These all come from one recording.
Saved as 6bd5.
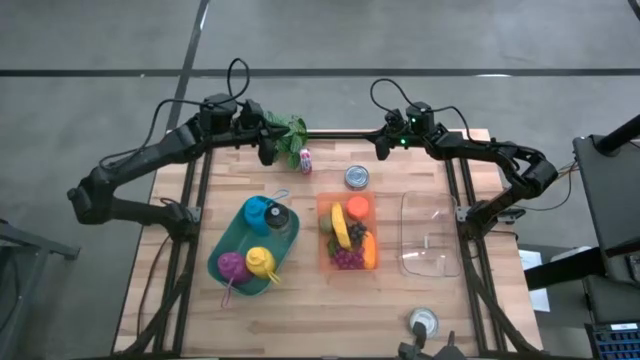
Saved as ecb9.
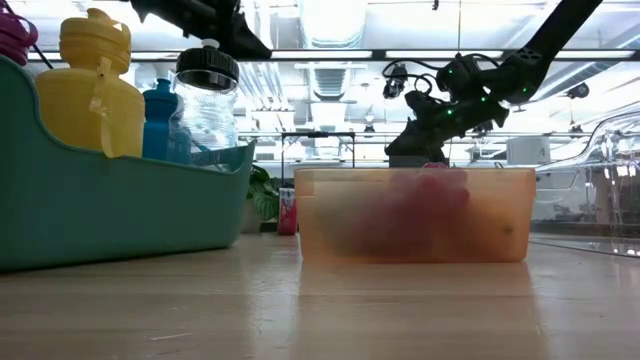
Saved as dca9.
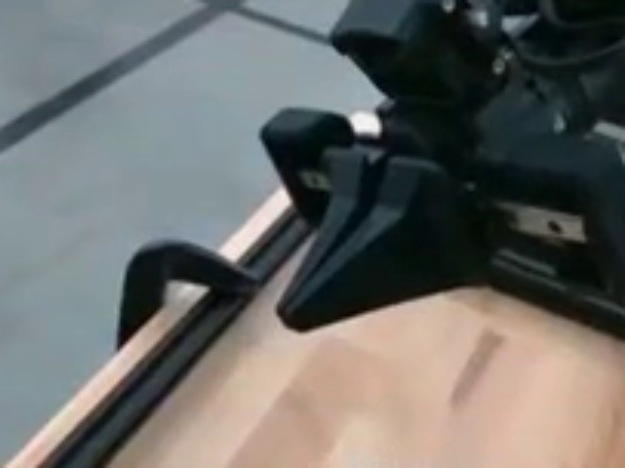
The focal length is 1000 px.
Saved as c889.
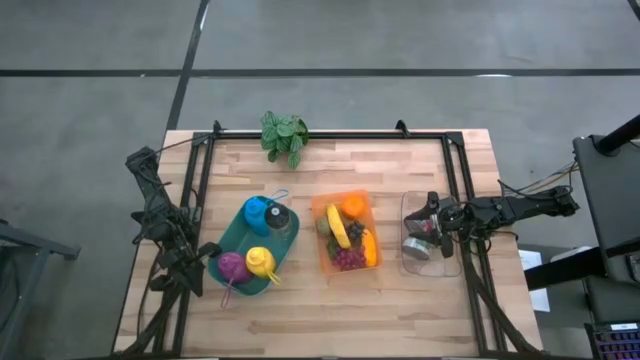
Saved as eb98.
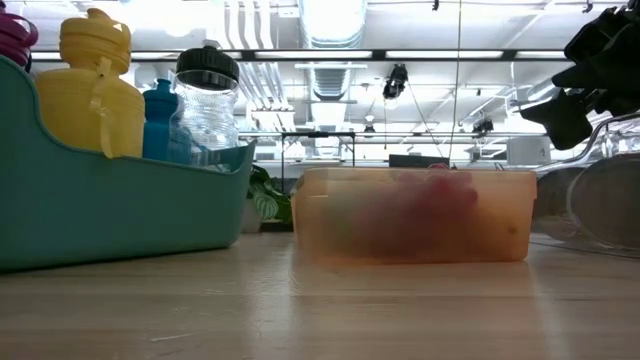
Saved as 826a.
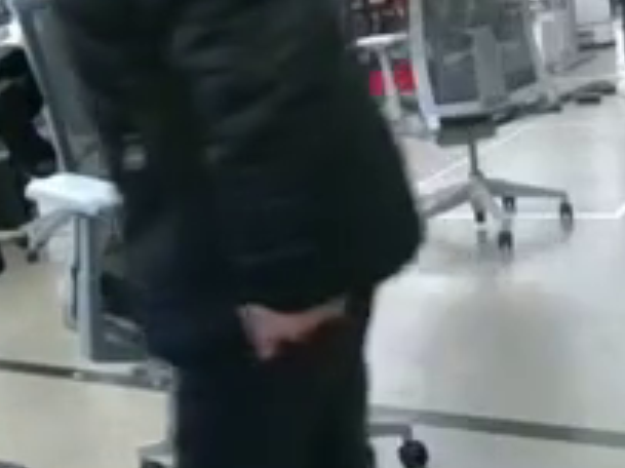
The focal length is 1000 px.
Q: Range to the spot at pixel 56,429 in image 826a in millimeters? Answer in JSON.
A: {"answer_mm": 2761}
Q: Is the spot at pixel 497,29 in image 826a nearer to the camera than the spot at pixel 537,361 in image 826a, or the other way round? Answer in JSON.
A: {"answer": "spot at pixel 537,361 in image 826a"}
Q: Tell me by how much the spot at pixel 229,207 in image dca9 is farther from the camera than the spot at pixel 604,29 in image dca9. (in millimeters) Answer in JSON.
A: {"answer_mm": 1836}
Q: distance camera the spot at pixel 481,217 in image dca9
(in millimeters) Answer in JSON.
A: {"answer_mm": 391}
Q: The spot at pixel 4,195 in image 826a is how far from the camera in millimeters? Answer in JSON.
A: {"answer_mm": 822}
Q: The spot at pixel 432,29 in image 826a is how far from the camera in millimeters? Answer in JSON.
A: {"answer_mm": 3530}
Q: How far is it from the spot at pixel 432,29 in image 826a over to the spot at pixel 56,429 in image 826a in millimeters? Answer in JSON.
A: {"answer_mm": 1852}
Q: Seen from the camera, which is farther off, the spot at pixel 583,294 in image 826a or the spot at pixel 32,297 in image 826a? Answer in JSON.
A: {"answer": "spot at pixel 32,297 in image 826a"}
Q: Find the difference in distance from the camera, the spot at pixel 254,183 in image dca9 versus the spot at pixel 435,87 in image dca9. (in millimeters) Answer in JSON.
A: {"answer_mm": 1987}
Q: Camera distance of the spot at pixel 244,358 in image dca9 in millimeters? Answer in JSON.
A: {"answer_mm": 596}
